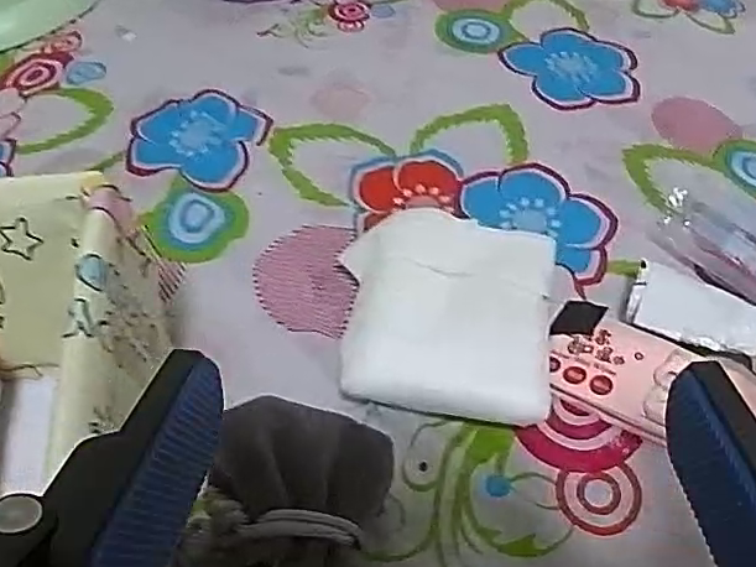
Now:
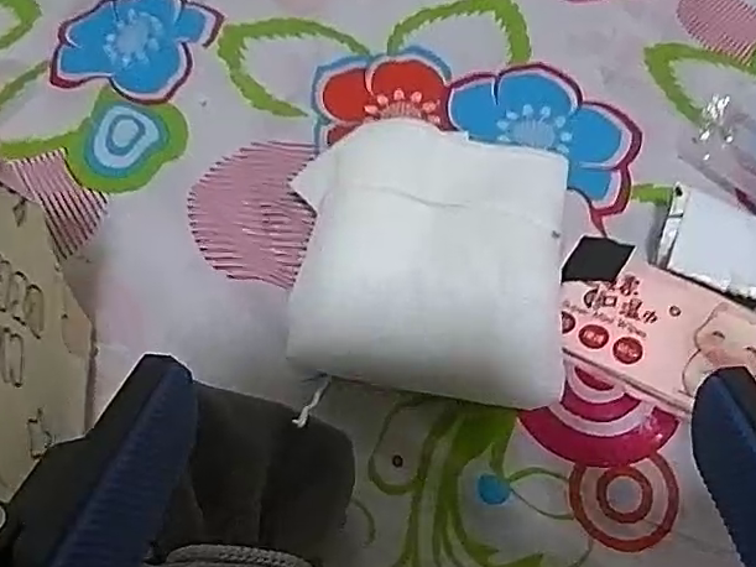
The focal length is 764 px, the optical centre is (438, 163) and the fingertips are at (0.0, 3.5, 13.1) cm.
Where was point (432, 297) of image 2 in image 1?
[451, 345]
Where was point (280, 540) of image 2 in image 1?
[341, 509]
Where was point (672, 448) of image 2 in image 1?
[639, 459]
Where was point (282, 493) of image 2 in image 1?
[342, 474]
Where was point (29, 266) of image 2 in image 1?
[150, 310]
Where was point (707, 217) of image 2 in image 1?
[667, 284]
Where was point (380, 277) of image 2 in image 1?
[411, 330]
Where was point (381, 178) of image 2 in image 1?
[410, 254]
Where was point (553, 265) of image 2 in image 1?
[544, 322]
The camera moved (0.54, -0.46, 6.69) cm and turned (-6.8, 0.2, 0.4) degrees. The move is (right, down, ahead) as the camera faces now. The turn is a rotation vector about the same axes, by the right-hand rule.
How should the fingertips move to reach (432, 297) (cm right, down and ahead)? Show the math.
Match in image 1: (451, 345)
Lens distortion: small
Corrected for the turn = (451, 345) rotated by (6.8, -0.2, -0.4) degrees = (449, 251)
Disparity in y = 251 - 297 = -46 px
Pixels from centre = 251 - 163 = 88 px
Depth = (focal length × move down - pixels from centre × move ahead) / disparity = (764 × (-0.46) - 88 × 6.69) / (-46) = (-351.44 - 588.72) / (-46) = -940.16 / (-46) = 20.4 cm
Right of the camera = (x - centre x) × depth / focal length = (432 - 438) × 20.4 / 764 = -0.2 cm
Down from the camera = (y - centre y) × depth / focal length = (297 - 163) × 20.4 / 764 = 3.6 cm
Offset = (right, down, depth) - fingertips = (-0.2, 3.6, 20.4) - (0.0, 3.5, 13.1) = (-0.2, 0.1, 7.3) cm
Between the fingers? no
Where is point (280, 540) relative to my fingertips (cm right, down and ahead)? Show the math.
Match in image 1: (341, 509)
Lens distortion: noticeable, but triangulation still works here
Corrected for the turn = (341, 509) rotated by (6.8, -0.2, -0.4) degrees = (345, 406)
Disparity in y = 406 - 540 = -134 px
Pixels from centre = 406 - 163 = 243 px
Depth = (focal length × move down - pixels from centre × move ahead) / disparity = (764 × (-0.46) - 243 × 6.69) / (-134) = (-351.44 - 1625.67) / (-134) = -1977.11 / (-134) = 14.8 cm
Right of the camera ≈ -3.4 cm
Down from the camera ≈ 8.1 cm
Offset = (right, down, depth) - fingertips = (-3.4, 8.1, 14.8) - (0.0, 3.5, 13.1) = (-3.4, 4.6, 1.7) cm
Between the fingers? no
